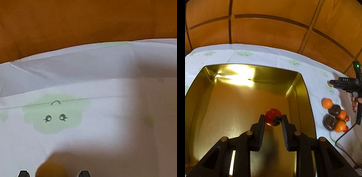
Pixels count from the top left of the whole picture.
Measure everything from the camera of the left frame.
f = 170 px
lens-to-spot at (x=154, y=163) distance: 12.2cm
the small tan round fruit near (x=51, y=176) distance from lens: 11.5cm
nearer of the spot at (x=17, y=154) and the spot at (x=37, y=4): The spot at (x=17, y=154)
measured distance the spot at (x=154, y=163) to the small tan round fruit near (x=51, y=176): 8.8cm
